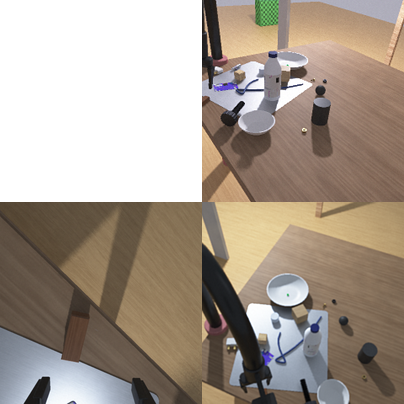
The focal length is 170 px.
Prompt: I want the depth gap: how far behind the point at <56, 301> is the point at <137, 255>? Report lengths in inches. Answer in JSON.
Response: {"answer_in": 26.1}

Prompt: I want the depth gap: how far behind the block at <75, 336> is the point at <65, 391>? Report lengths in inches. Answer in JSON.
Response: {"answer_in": 1.1}

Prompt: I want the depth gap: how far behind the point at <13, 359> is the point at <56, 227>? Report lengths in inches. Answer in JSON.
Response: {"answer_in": 23.5}

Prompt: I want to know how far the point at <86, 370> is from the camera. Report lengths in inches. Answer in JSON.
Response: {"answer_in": 7.4}

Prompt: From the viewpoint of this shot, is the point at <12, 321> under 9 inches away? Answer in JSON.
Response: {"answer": true}

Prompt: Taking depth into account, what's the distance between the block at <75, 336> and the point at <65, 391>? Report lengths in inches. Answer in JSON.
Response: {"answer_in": 2.9}

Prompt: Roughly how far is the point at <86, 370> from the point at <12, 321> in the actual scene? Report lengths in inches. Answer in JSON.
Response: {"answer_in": 3.7}

